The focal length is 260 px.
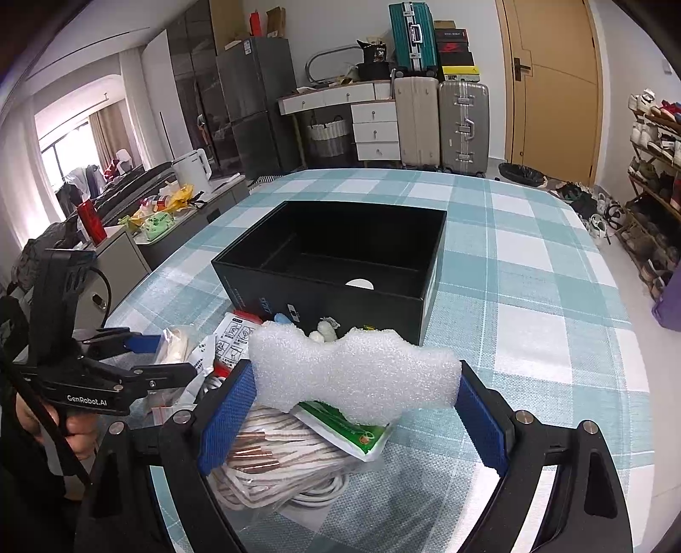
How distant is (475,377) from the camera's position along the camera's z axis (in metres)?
0.09

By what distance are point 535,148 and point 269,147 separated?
2318mm

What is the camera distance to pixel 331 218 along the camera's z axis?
0.858 ft

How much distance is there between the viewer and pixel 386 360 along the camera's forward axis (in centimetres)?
9.7

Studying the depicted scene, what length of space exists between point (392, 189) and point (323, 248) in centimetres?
23.0

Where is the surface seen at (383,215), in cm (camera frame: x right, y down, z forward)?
(2.8, -7.3, 23.5)

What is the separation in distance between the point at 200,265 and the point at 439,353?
1.186 ft

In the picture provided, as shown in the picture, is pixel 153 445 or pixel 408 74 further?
pixel 408 74

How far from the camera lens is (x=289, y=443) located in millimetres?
114

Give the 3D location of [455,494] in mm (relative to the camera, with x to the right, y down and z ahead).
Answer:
(61, 120, 114)

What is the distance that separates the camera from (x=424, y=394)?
9.5 centimetres

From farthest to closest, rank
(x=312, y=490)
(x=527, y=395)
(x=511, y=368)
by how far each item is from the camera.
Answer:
(x=511, y=368), (x=527, y=395), (x=312, y=490)

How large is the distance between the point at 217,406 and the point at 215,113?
297.9 cm

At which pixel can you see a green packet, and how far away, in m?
[353, 430], 0.119 m

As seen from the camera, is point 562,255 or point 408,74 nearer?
point 562,255

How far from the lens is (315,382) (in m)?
0.10

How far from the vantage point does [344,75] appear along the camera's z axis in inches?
55.75

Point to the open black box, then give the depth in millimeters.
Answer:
[324, 298], 167 millimeters

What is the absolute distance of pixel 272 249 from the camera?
0.27 metres
